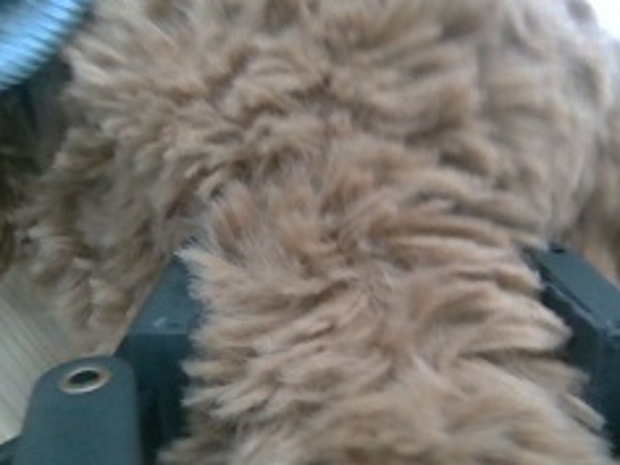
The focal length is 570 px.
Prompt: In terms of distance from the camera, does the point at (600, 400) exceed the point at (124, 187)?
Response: no

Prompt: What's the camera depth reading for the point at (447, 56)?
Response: approx. 3.2 inches

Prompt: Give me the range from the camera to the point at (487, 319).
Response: approx. 2.8 inches

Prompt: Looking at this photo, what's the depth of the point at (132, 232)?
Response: approx. 3.7 inches

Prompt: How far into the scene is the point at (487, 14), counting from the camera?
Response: approx. 3.3 inches

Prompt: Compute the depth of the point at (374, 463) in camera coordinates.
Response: approx. 2.5 inches

